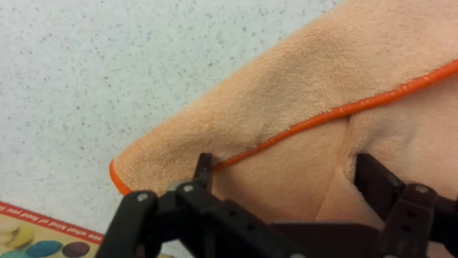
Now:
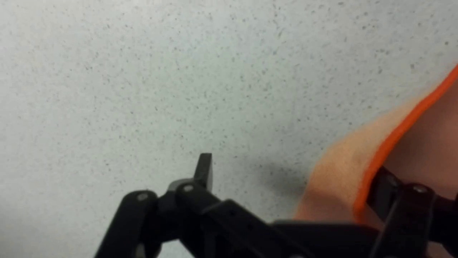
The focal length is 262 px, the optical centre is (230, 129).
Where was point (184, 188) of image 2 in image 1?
on the gripper
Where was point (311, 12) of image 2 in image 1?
out of view
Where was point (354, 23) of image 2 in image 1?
out of view
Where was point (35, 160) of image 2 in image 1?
out of view
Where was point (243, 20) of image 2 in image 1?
out of view
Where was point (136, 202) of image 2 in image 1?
on the gripper
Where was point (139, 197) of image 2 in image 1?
on the gripper
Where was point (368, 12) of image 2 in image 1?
out of view
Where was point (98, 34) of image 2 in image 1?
out of view
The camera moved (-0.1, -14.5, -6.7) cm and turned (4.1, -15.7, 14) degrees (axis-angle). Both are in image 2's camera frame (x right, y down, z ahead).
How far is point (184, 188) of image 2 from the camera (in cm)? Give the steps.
In image 1: it moves with the camera, so can't triangulate
Estimated depth ≈ 11.5 cm
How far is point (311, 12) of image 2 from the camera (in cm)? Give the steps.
In image 1: out of view, so can't triangulate
Estimated depth ≈ 17.1 cm
